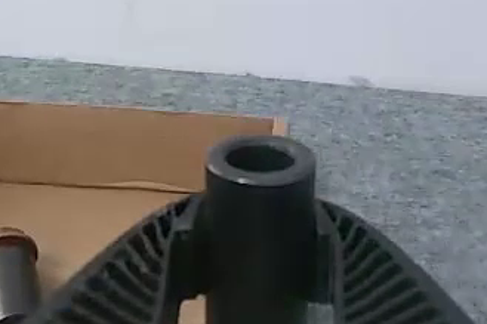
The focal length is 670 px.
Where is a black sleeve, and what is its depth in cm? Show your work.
Location: (259, 272)
Opposite edges: (203, 255), (319, 243)
Size in the image = √((319 − 203)² + (255 − 243)²) = 117 px
Actual size ≈ 2.0 cm
Distance from the camera = focal length × actual size ÷ size in the image = 670 × 2.0 ÷ 117 = 11.5 cm
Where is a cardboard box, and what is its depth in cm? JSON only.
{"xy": [105, 147], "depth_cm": 29.1}
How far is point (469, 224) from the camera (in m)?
0.280
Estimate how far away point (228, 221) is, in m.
0.110
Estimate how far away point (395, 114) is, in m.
0.372
